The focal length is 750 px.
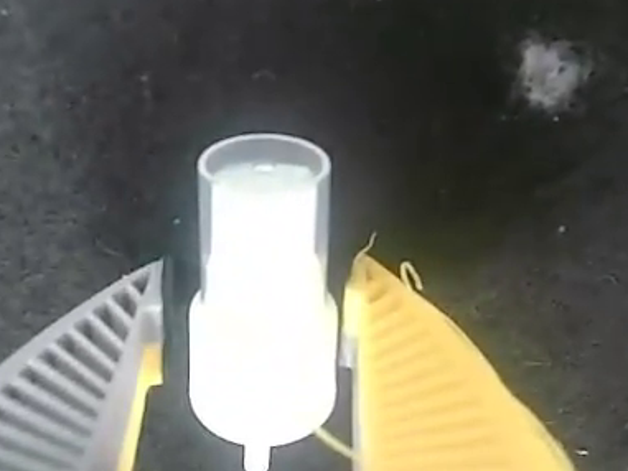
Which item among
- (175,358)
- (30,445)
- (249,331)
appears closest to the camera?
(30,445)

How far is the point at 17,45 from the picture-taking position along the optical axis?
3.62 inches

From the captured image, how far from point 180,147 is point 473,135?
0.139 feet

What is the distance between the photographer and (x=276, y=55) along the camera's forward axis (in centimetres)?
9.8

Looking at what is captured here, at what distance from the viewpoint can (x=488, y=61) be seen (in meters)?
0.104

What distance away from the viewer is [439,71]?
104 mm

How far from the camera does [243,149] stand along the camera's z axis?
4.07 inches

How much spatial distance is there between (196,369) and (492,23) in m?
0.066

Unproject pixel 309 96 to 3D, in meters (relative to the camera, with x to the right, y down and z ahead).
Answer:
(-0.001, -0.019, 0.103)

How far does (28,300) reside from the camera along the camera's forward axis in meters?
0.116

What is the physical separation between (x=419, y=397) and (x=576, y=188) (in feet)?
0.157

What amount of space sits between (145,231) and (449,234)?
4.7 cm

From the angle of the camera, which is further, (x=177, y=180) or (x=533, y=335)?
(x=533, y=335)

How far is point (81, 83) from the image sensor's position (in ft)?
0.316

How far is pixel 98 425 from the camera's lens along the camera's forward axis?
90 millimetres

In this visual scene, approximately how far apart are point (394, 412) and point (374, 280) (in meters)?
0.031

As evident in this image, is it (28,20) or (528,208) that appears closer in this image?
(28,20)

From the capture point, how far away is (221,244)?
97 mm

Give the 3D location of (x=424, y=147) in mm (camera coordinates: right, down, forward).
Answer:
(16, -13, 110)

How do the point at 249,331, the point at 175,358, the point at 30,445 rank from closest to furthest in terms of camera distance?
1. the point at 30,445
2. the point at 249,331
3. the point at 175,358

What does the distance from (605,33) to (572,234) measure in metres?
0.034

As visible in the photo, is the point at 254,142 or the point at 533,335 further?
the point at 533,335

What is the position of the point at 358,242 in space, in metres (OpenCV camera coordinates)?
(0.007, 0.001, 0.119)
